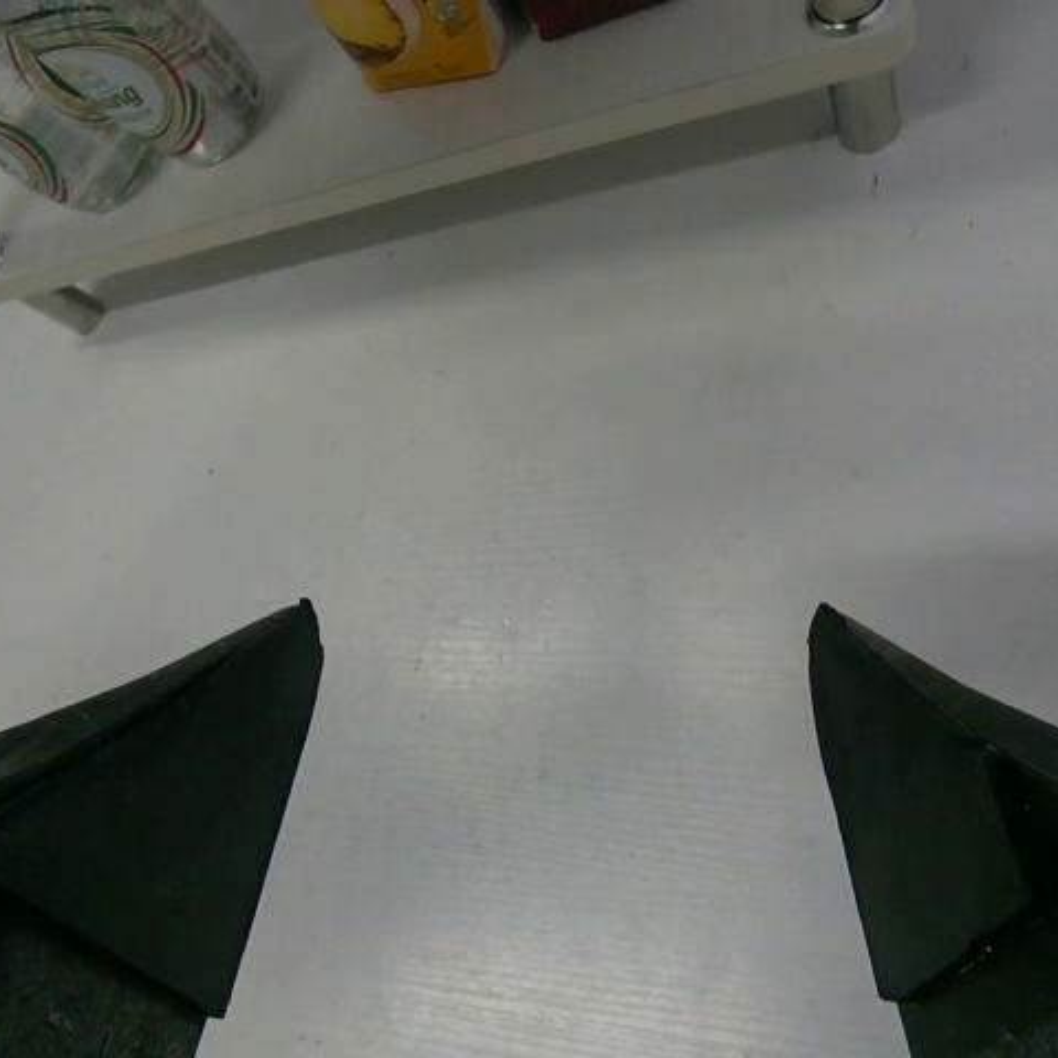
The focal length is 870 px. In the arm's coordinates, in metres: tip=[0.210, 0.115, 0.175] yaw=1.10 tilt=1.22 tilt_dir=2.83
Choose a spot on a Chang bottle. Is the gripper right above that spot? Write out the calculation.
Chang bottle: at (155, 65)
Where the gripper would land: (781, 720)
Offset right in the image: about -0.221 m
Offset up in the image: about 0.265 m
Image right, in the arm's axes = (cos(yaw), sin(yaw)) = (cos(1.10), sin(1.10)) = (0.454, 0.891)
Image up, in the arm's axes = (-sin(yaw), cos(yaw)) = (-0.891, 0.454)
Move = offset right * image right + offset up * image up = -0.221 * (0.454, 0.891) + 0.265 * (-0.891, 0.454) = (-0.336, -0.077) m
New position = tip + move = (0.210, 0.115) + (-0.336, -0.077) = (-0.126, 0.038) m
Distance to move = sqrt((-0.336)^2 + (-0.077)^2) = 0.345 m
Lined up (within 0.02 m)? 0.345 >= 0.02, so no
